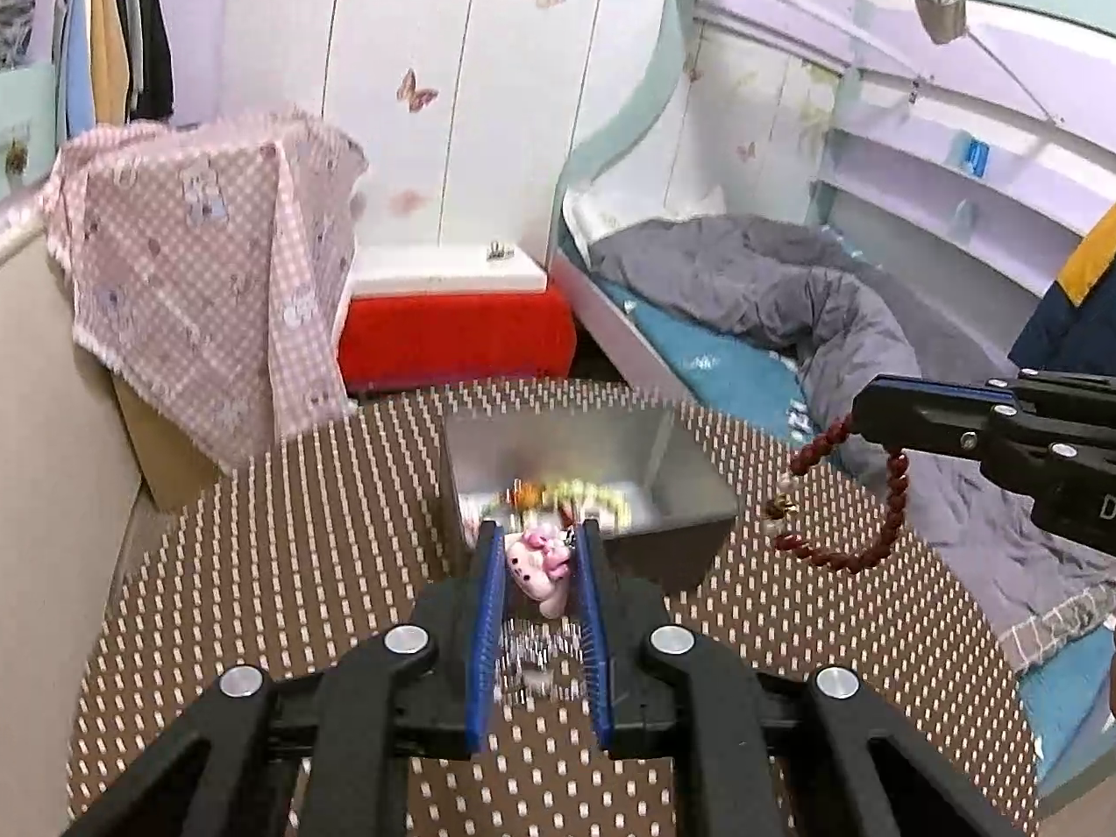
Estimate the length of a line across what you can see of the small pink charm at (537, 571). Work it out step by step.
Real size ~ 1.9 cm
Opposite edges: (537, 528), (537, 604)
Size in the image = 604 - 528 = 76 px
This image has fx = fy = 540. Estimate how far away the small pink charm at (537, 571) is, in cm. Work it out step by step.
Depth = focal length * real size / size in the image = 540 * 1.9 / 76 = 13.5 cm
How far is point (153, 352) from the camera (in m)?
0.841
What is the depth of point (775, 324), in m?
1.194
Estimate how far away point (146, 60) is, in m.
0.849
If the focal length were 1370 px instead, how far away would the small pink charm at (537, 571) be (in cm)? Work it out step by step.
Depth = focal length * real size / size in the image = 1370 * 1.9 / 76 = 34.2 cm
